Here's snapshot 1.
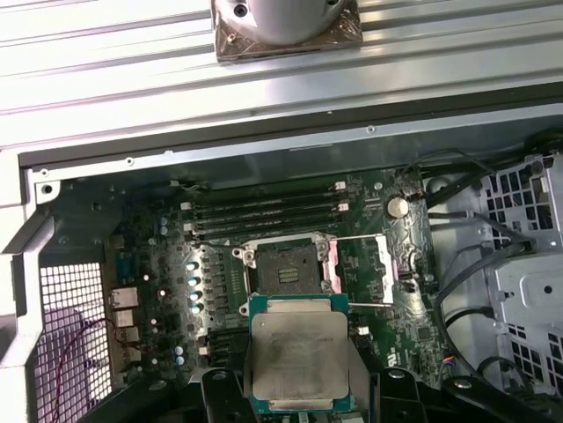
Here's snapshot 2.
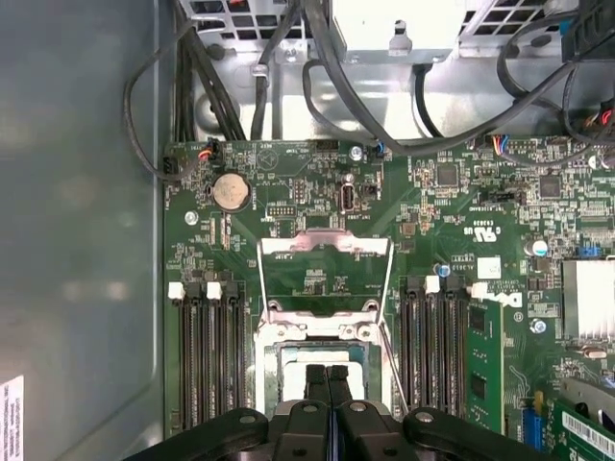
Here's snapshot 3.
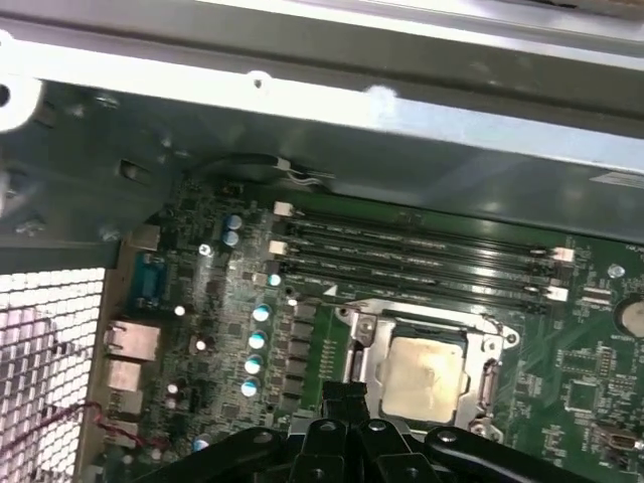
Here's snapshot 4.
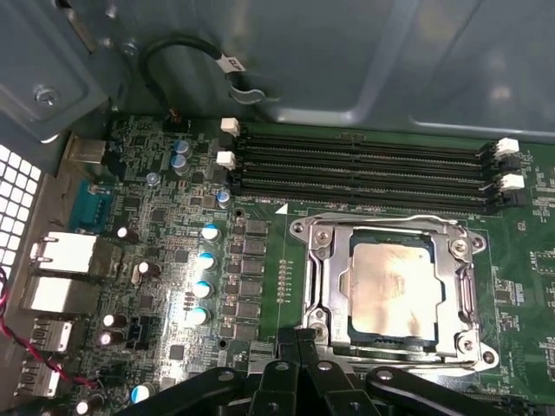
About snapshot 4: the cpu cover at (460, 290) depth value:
166 mm
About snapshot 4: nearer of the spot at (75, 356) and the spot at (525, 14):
the spot at (525, 14)
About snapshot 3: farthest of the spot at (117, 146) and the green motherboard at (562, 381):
the green motherboard at (562, 381)
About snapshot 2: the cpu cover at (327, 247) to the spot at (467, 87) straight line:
131 mm
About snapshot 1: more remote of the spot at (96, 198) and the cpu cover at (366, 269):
the cpu cover at (366, 269)
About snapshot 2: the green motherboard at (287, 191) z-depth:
218 mm
